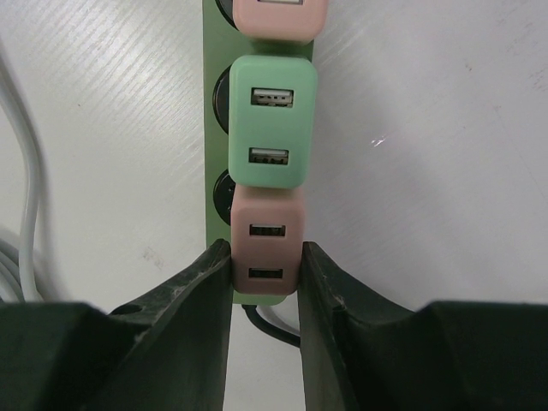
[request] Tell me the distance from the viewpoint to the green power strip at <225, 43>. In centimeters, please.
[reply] Maybe 13.2 centimeters.
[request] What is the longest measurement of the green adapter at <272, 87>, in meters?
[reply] Somewhere around 0.038 meters.
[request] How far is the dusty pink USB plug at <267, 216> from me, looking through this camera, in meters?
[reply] The camera is 0.111 meters from the dusty pink USB plug at <267, 216>.
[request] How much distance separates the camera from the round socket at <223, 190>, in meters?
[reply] Roughly 0.158 meters.
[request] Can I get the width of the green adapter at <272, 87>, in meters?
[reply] 0.024 meters, roughly.
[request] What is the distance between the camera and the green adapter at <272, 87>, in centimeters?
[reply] The green adapter at <272, 87> sits about 9.4 centimeters away.
